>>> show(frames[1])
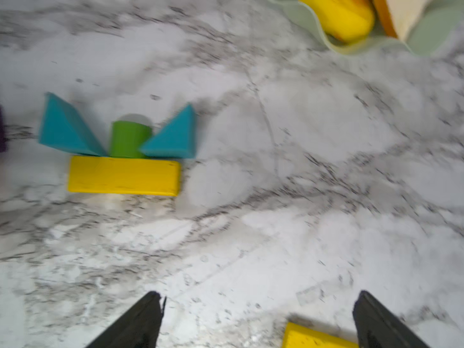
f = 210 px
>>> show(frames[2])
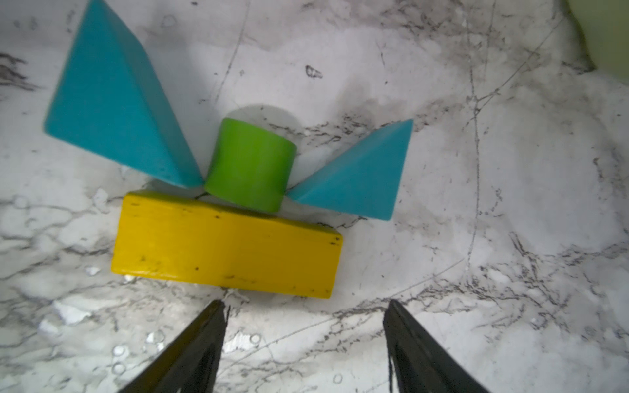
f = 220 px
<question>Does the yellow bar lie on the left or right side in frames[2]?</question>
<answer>Left.</answer>
